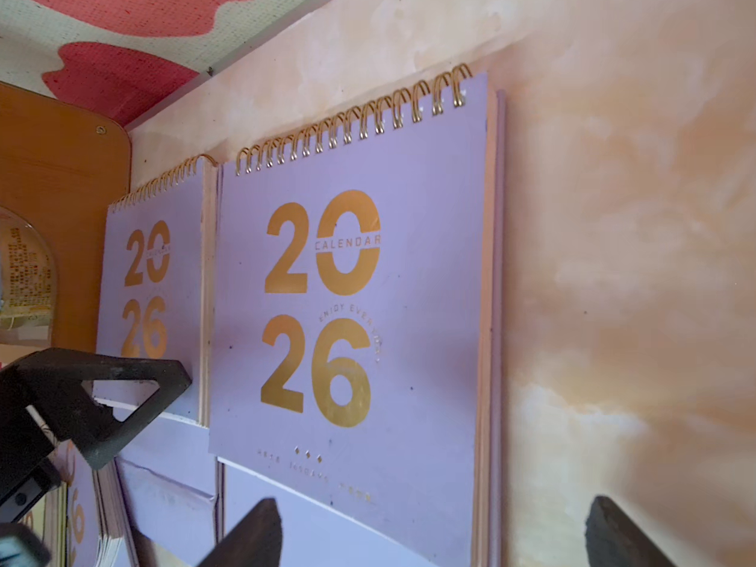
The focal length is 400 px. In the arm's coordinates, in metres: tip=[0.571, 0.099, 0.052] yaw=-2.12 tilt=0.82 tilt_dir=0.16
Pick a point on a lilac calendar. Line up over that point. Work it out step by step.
Lilac calendar: pixel (347, 331)
Where the gripper would land: (484, 491)
Error right in the picture ≈ -0.056 m
Error up in the picture ≈ 0.044 m
Picture right, in the arm's axes = (cos(yaw), sin(yaw)) = (cos(-2.12), sin(-2.12)) = (-0.522, -0.853)
Picture up, in the arm's axes = (-sin(yaw), cos(yaw)) = (0.853, -0.522)
Move = error right × picture right + error up × picture up = -0.056 × (-0.522, -0.853) + 0.044 × (0.853, -0.522) = (0.067, 0.025) m
Target = tip + move = (0.571, 0.099) + (0.067, 0.025) = (0.638, 0.124) m
Distance to move = √(0.067² + 0.025²) = 0.072 m
Lined up before the move (within 0.02 m)? 0.072 ≥ 0.02, so no
